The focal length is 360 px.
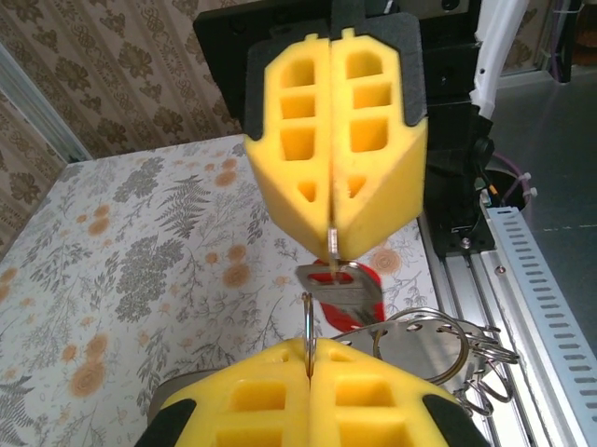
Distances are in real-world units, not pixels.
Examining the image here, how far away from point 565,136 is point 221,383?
663mm

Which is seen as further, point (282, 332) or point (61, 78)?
point (61, 78)

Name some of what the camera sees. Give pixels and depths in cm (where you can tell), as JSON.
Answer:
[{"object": "silvery key", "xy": [340, 285], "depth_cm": 10.3}, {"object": "keyring", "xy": [309, 318]}]

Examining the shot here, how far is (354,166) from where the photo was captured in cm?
9.3

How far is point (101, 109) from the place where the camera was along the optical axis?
0.782 meters

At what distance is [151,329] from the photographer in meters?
0.476

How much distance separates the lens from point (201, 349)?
44.2 centimetres

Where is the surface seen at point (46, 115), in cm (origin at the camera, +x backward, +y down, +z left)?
(-77.6, -23.6, 55.2)

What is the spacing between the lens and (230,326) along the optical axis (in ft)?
1.495

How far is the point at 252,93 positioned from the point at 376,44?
0.127 ft

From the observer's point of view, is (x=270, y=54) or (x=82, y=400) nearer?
(x=270, y=54)

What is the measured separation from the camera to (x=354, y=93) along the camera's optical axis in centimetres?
10.2

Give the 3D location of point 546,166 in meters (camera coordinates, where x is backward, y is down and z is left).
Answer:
(-0.523, -0.084, -0.355)

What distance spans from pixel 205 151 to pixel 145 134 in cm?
20.4

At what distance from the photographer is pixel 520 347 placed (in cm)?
37.0

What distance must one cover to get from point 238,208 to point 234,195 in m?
0.035

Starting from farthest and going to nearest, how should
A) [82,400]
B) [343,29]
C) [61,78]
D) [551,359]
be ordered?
[61,78], [82,400], [551,359], [343,29]

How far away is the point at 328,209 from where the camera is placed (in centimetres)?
9.1
